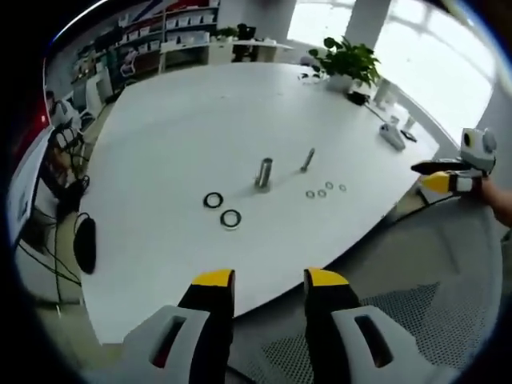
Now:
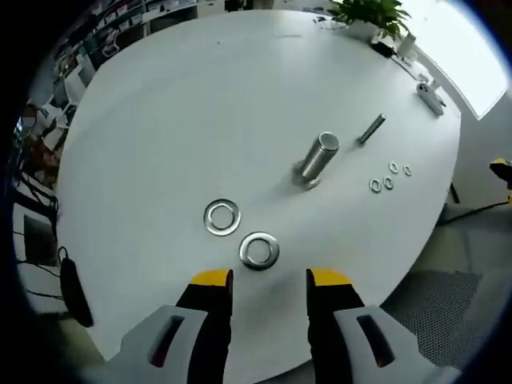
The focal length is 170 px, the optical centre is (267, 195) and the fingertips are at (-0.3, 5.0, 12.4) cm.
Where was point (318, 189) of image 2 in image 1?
[269, 192]
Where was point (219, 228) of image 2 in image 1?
[212, 206]
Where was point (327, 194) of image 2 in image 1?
[275, 195]
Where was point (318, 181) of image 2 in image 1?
[269, 187]
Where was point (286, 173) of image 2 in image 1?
[251, 181]
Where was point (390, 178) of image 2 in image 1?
[325, 190]
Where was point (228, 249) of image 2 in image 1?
[215, 216]
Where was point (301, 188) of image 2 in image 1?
[259, 191]
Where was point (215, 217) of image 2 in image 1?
[210, 200]
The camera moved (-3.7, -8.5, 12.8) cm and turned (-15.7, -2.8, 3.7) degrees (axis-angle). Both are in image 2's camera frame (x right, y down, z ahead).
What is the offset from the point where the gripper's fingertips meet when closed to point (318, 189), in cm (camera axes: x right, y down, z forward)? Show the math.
Same point in image 1: (269, 192)
Lens distortion: small
Without the rotation = (269, 192) rotated by (15.7, 2.8, -3.7) degrees = (276, 144)
Disparity in y = 144 - 189 = -45 px
Pixels from centre = 144 - 195 = -51 px
Depth = (focal length * move down - pixels from centre * move ahead) / disparity = (170 * (-8.5) - (-51) * 12.8) / (-45) = (-1445 - (-652.8)) / (-45) = -792.2 / (-45) = 17.6 cm
Right of the camera ~ 5.4 cm
Down from the camera ~ -0.7 cm
From the fingertips = (right, down, depth) - fingertips = (5.4, -0.7, 17.6) - (-0.3, 5.0, 12.4) = (5.7, -5.7, 5.2) cm
If I closed now, would that point be between the fingertips? no
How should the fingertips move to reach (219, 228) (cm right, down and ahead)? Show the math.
Same point in image 1: (212, 206)
Lens distortion: small
Without the rotation = (212, 206) rotated by (15.7, 2.8, -3.7) degrees = (220, 162)
Disparity in y = 162 - 228 = -66 px
Pixels from centre = 162 - 195 = -33 px
Depth = (focal length * move down - pixels from centre * move ahead) / disparity = (170 * (-8.5) - (-33) * 12.8) / (-66) = (-1445 - (-422.4)) / (-66) = -1022.6 / (-66) = 15.5 cm
Right of the camera ~ -4.5 cm
Down from the camera ~ 3.1 cm
From the fingertips = (right, down, depth) - fingertips = (-4.5, 3.1, 15.5) - (-0.3, 5.0, 12.4) = (-4.2, -1.9, 3.1) cm
If I closed now, would that point be between the fingertips? no
